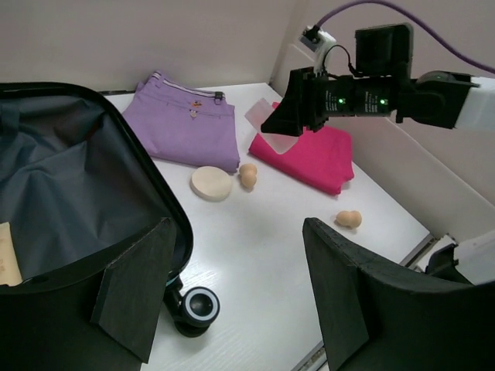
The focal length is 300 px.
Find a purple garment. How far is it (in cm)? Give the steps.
Pixel: (184, 125)
Opposite edges: (129, 105), (236, 141)
Span in the image = √((236 − 129)² + (141 − 105)²) = 113 px
Real span ≈ 25.6 cm
Distance = focal length × real span / span in the image = 300 × 25.6 / 113 = 68.0 cm
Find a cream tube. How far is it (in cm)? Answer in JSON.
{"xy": [11, 277], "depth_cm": 37.9}
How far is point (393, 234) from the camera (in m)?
0.726
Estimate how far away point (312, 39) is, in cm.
44.7
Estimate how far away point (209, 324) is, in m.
0.400
